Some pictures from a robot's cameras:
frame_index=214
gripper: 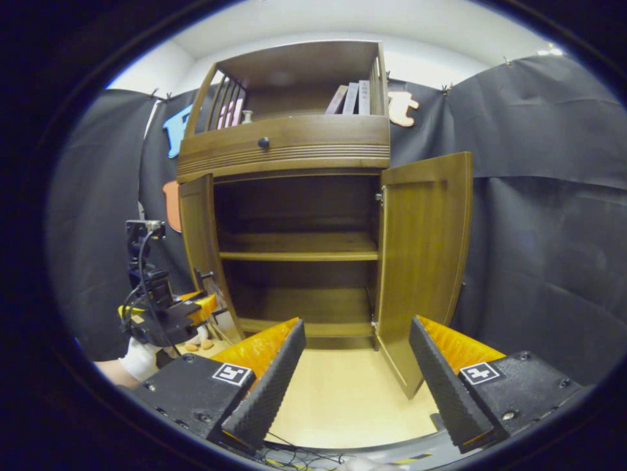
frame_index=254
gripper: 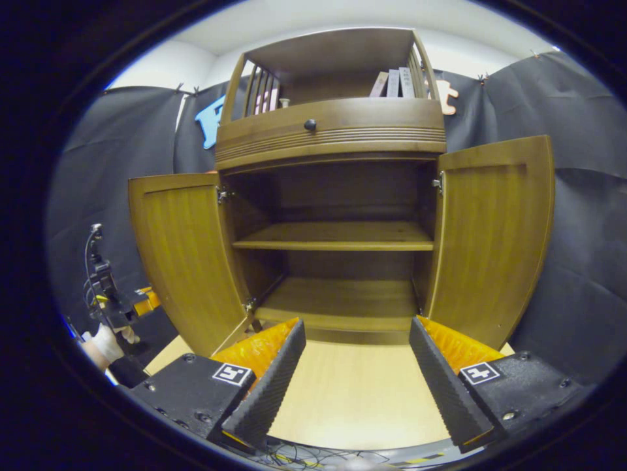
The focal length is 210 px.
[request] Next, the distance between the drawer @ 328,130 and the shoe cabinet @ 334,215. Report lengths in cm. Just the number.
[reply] 44.5
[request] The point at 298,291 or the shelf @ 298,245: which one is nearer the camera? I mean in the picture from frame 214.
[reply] shelf @ 298,245
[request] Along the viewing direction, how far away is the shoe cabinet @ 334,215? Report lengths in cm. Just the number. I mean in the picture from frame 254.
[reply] 80.0
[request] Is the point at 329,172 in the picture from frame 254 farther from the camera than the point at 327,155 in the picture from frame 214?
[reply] yes
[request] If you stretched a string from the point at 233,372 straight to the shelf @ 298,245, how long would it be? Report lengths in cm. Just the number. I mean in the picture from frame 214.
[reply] 52.8
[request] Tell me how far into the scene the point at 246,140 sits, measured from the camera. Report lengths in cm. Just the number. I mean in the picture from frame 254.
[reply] 45.3
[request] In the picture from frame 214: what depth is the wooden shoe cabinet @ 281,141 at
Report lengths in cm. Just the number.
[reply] 42.9
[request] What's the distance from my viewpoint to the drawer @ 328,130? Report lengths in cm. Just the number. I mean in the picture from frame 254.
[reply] 39.1
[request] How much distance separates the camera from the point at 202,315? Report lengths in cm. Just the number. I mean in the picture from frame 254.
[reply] 43.7
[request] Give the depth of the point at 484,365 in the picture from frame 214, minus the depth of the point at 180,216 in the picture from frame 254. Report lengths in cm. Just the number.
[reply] -35.8
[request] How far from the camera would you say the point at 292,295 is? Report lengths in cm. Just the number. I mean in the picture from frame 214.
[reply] 82.6
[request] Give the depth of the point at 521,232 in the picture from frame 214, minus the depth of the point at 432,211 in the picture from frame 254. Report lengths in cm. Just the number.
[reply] 7.0
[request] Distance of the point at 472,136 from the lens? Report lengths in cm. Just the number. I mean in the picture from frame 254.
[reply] 72.0
